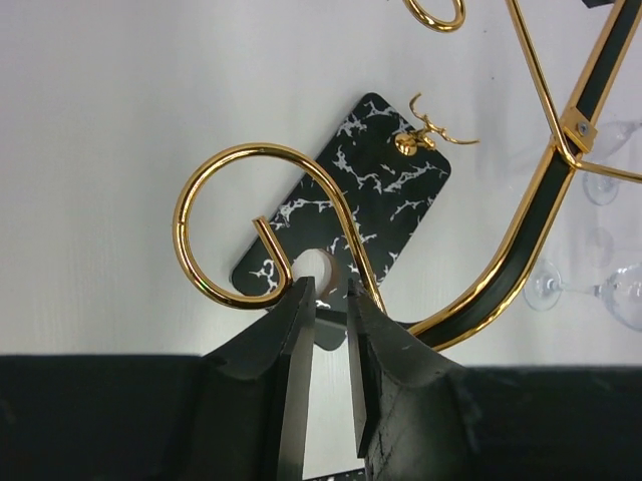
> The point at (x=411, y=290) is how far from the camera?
18.4 inches
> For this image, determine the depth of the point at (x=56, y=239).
13.8 inches
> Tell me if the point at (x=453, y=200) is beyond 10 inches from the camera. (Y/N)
Y
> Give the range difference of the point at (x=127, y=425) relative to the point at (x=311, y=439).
-15.6 inches
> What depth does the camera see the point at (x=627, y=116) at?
23.4 inches
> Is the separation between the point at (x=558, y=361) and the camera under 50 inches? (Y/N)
Y
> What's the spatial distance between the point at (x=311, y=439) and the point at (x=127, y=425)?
17.5 inches
